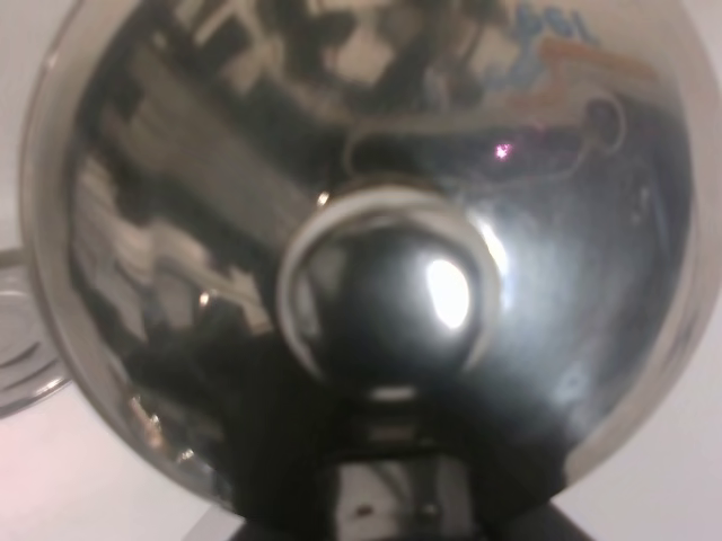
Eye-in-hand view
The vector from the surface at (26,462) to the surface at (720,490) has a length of 0.418m.
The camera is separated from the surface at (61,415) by 0.325m.
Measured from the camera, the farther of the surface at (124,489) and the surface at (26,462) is the surface at (124,489).
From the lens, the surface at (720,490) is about 0.449m away.
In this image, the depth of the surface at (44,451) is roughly 0.341m.
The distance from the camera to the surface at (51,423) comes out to 0.324m.
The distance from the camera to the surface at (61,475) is 0.371m.
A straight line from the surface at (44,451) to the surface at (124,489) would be 0.110m long.
